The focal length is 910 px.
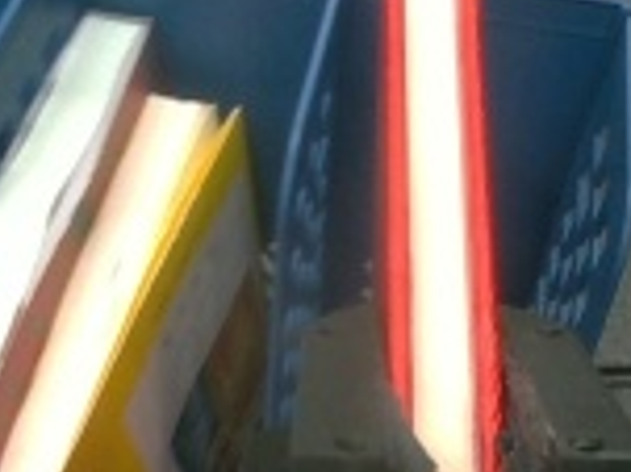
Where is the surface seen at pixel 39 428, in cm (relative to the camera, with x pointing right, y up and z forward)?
(-6.9, -4.8, 22.6)

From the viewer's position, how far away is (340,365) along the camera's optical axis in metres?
0.089

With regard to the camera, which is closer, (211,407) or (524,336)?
(524,336)

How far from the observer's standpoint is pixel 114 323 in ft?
0.811

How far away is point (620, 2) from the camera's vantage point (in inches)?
10.20

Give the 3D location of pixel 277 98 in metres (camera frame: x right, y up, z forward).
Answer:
(-0.012, 0.045, 0.305)

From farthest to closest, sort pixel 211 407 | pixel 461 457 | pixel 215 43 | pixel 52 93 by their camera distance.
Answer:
pixel 211 407, pixel 215 43, pixel 52 93, pixel 461 457

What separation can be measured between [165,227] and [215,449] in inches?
4.48

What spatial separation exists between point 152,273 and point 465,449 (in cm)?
17.8

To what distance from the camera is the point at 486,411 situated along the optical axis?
3.66 inches

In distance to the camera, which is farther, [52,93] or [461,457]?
[52,93]

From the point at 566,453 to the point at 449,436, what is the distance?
2.1 cm

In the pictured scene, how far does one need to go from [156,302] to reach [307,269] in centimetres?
4.6

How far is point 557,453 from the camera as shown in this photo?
0.239 feet

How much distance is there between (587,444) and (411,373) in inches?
1.10

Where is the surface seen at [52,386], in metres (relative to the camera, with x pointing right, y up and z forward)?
(-0.067, -0.039, 0.234)

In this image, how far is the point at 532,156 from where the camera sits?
309mm

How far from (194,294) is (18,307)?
0.077 m

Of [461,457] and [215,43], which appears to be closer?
[461,457]

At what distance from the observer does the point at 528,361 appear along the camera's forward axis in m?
0.090

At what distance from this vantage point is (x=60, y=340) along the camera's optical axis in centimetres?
24.2

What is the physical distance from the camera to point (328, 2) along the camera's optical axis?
0.832 feet

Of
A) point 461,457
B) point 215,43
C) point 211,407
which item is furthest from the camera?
point 211,407
